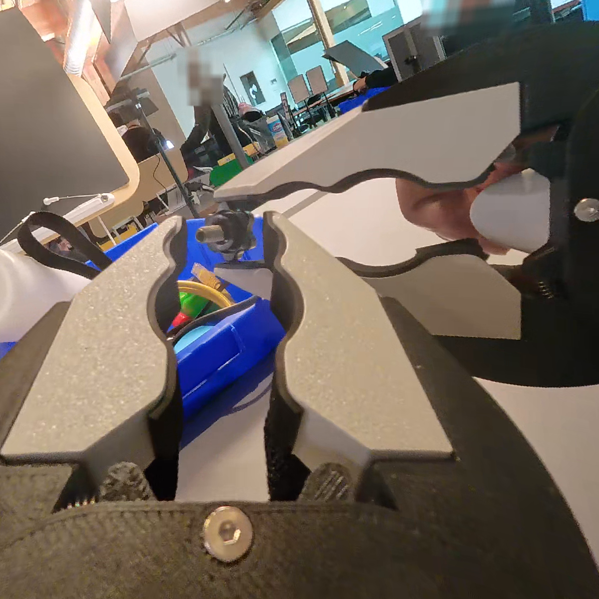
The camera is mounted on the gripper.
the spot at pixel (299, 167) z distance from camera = 13.3 centimetres
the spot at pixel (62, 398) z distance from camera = 6.7 centimetres
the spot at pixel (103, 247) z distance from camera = 178.0 centimetres
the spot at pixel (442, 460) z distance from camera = 7.0 centimetres
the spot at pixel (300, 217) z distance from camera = 62.9 centimetres
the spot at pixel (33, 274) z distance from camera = 27.9 centimetres
